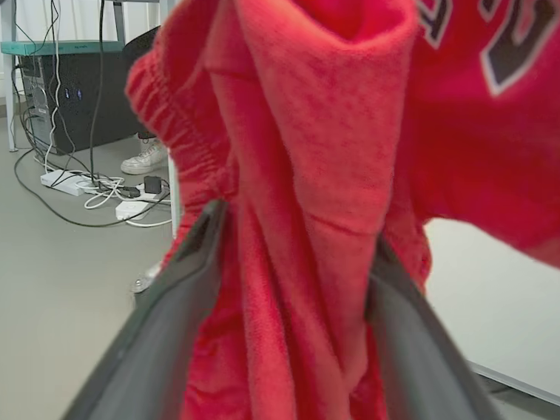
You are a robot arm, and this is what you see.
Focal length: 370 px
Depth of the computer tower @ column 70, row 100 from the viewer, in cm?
The camera is 166.7 cm from the computer tower @ column 70, row 100.
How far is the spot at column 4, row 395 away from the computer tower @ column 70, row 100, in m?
That's roughly 1.402 m.
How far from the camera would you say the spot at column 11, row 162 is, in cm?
Its depth is about 163.9 cm.
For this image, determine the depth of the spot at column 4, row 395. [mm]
Its depth is about 656 mm.
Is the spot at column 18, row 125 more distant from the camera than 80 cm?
yes
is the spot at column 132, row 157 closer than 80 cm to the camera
no
